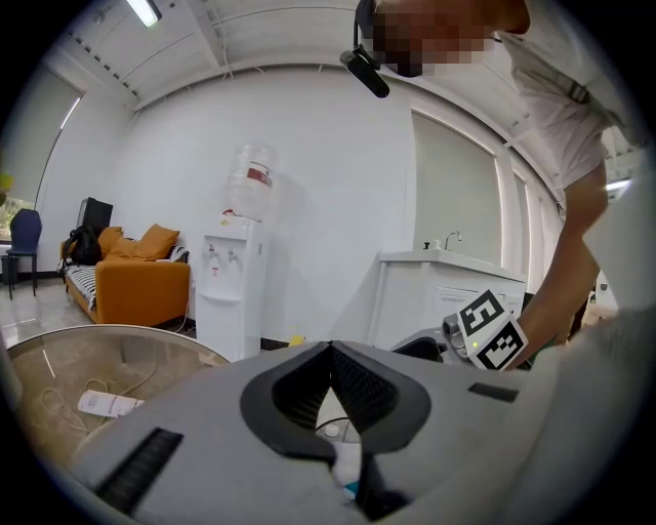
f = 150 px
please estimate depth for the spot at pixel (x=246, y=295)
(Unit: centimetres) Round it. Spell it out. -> seventy centimetres
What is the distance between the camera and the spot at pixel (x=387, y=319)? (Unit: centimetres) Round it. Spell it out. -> eighty-five centimetres
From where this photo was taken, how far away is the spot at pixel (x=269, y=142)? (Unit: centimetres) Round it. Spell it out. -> one hundred centimetres
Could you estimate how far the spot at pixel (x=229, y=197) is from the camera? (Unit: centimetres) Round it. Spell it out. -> seventy-three centimetres
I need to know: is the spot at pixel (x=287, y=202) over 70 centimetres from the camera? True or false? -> true
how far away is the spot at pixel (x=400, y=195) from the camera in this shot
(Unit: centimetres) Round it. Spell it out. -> one hundred six centimetres
